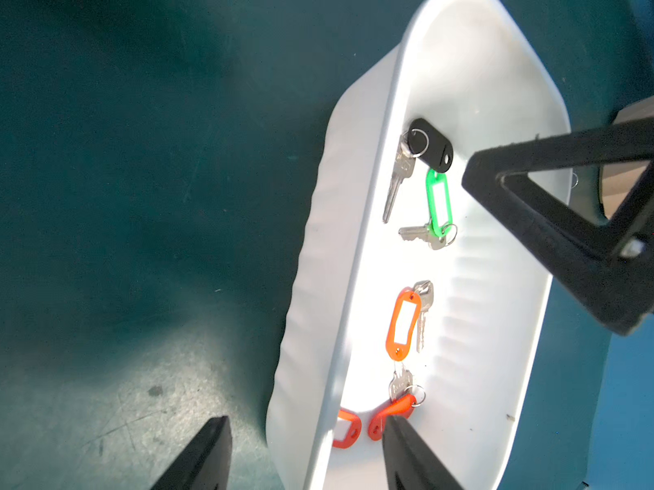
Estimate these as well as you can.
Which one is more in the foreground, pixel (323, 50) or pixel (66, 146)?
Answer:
pixel (66, 146)
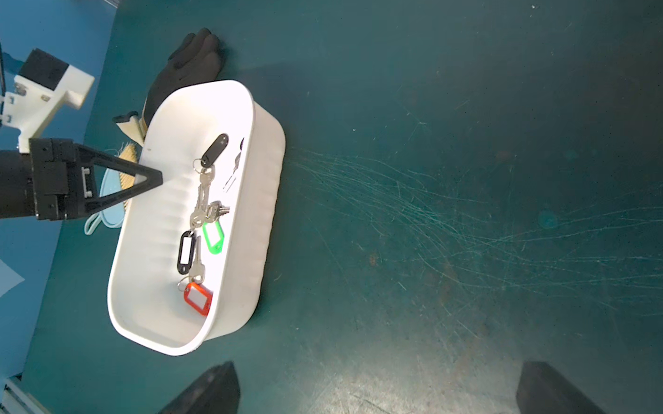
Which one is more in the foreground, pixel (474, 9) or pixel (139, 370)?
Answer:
pixel (474, 9)
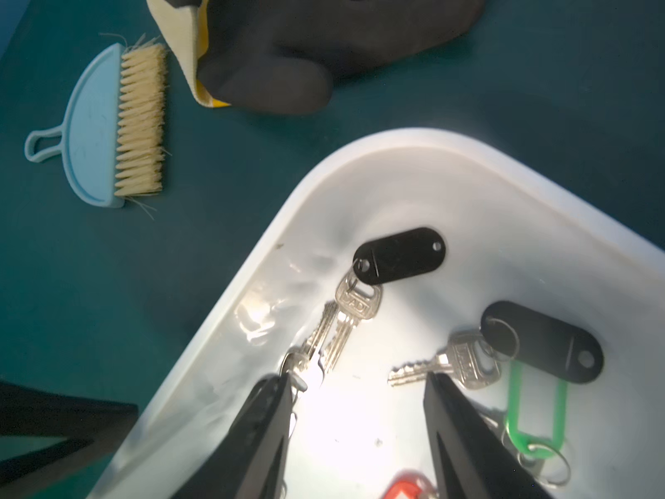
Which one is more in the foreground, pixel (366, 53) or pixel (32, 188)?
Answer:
pixel (366, 53)
